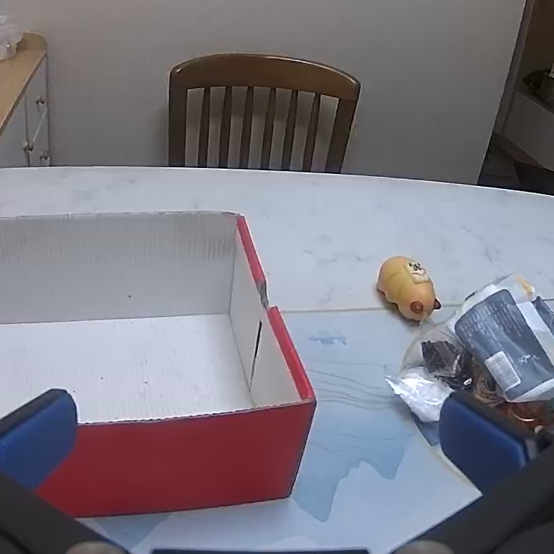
- Now determine: the tabletop at x=423, y=220 or the open box at x=79, y=354, which is farther from the camera? Reply in plain English.
- The tabletop, I'd say.
- Which one is less deep in the scene, the chair at x=265, y=109 or the table at x=349, y=211? Reply in plain English.
- It's the table.
- Between the red cardboard box at x=154, y=450 and the small toy at x=405, y=284, which is further from where the shot was taken? Reply in plain English.
- The small toy is farther.
- the small toy at x=405, y=284 how wide
Reply in plain English.
- 5.0 cm, roughly.
